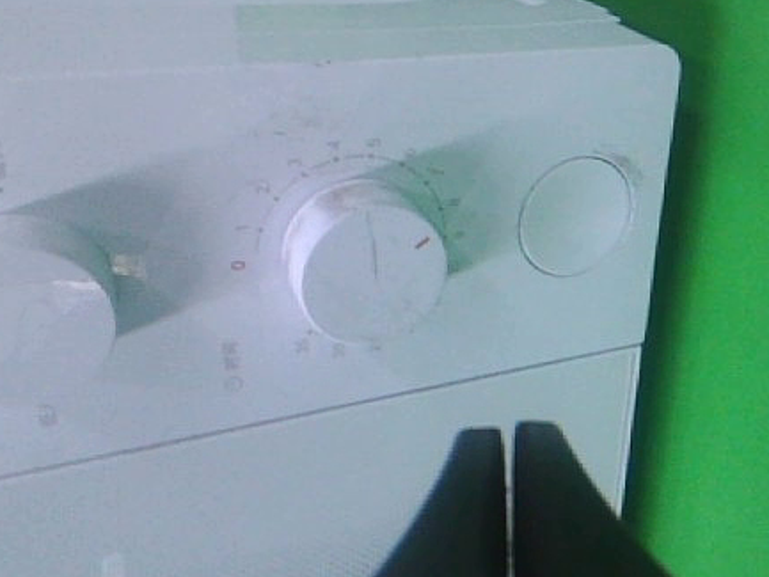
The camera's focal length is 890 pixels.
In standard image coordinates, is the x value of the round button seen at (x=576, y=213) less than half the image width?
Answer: No.
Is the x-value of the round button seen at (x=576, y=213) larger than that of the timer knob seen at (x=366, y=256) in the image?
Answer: Yes.
